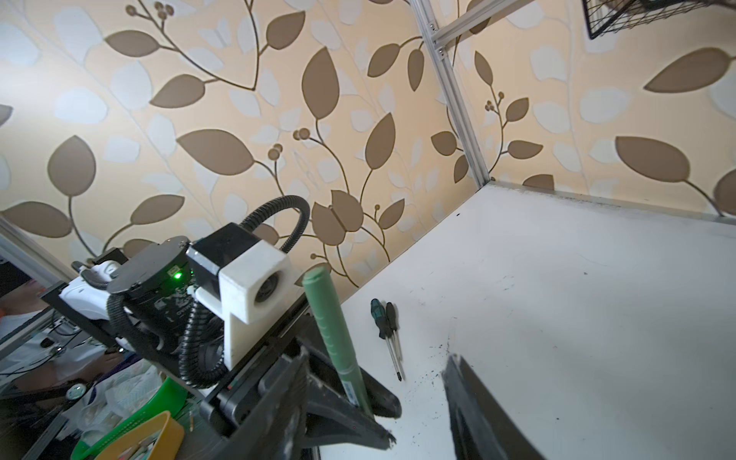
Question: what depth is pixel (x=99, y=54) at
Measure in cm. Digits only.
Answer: 50.0

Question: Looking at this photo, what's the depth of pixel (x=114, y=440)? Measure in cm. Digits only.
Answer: 64.2

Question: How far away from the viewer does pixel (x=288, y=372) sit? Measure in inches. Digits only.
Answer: 3.1

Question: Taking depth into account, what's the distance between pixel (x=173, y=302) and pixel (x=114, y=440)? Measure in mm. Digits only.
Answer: 812

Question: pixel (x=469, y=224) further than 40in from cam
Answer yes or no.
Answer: no

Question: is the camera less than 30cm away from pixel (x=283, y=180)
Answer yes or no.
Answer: no

